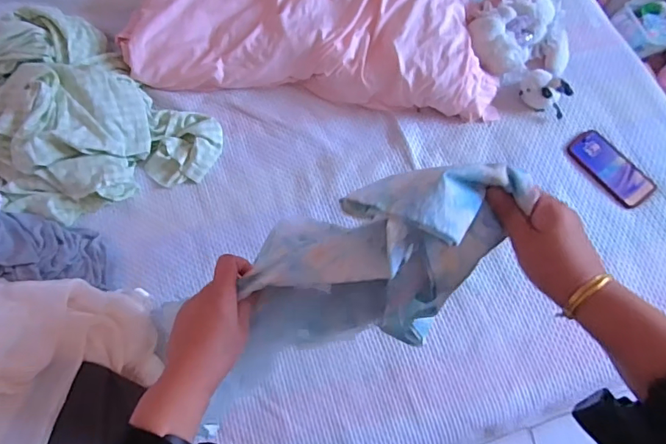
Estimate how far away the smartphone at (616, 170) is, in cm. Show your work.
Opposite edges: (575, 136), (646, 201)
Actual span parallel to the image plane: about 19.8 cm
Span in the image = sqrt((646 - 575)^2 + (201 - 136)^2) = 96 px
Focal length: about 480 px
Distance from the camera = focal length * actual span / span in the image = 480 * 19.8 / 96 = 99.0 cm
